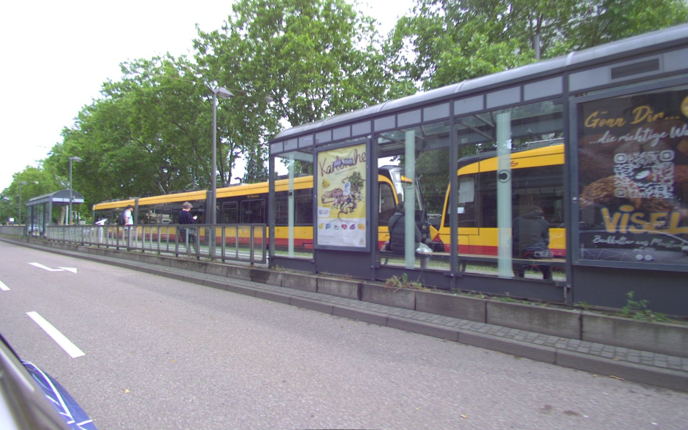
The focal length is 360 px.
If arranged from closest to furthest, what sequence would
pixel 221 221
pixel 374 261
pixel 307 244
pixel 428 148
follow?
pixel 374 261, pixel 428 148, pixel 307 244, pixel 221 221

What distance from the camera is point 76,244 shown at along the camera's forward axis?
17.5m

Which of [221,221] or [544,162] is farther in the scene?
[221,221]

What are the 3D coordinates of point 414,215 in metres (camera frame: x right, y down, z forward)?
(1.14, 0.02, 5.37)

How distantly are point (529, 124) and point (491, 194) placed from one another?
7.59 feet

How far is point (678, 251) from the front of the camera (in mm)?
3598

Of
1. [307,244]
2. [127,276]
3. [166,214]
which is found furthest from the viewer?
[166,214]

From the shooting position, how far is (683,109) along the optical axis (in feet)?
11.5

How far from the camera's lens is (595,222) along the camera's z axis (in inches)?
155

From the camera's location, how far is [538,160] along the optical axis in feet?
31.0

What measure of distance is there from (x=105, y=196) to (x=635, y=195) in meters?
68.7

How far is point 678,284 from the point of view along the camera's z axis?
11.5 feet

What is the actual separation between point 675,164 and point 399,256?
3.41 metres

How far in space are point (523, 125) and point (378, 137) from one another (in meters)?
2.52

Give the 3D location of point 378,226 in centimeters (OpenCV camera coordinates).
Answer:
(66, 20, 587)

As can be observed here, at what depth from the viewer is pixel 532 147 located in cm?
997

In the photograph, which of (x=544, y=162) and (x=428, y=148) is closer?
(x=428, y=148)

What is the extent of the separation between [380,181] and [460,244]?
5.81 ft

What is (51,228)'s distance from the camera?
73.1 feet

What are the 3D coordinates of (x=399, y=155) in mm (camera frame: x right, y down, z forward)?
(1296, -1214, 7614)

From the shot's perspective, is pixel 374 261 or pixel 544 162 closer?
pixel 374 261

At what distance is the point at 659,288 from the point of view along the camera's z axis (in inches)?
141

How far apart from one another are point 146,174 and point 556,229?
43064 mm
